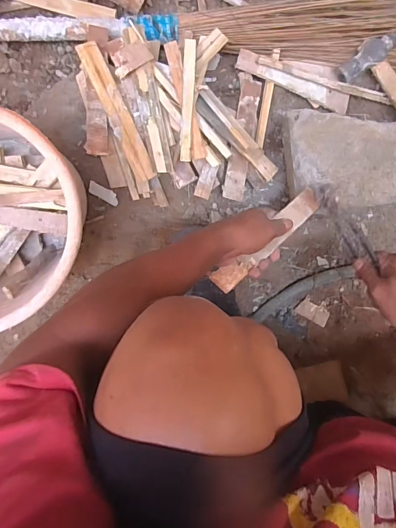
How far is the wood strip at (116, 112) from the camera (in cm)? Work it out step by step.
Opposite edges: (83, 43), (149, 180)
Actual span ≈ 24.5 cm
Span in the image = √((149 - 83)² + (180 - 43)²) = 152 px
Focal length ≈ 380 px
Depth = focal length · actual span / span in the image = 380 · 24.5 / 152 = 61.2 cm
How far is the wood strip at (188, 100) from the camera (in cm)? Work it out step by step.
Opposite edges: (190, 39), (185, 161)
Actual span ≈ 18.5 cm
Span in the image = √((190 - 185)² + (161 - 39)²) = 122 px
Depth = focal length · actual span / span in the image = 380 · 18.5 / 122 = 57.6 cm
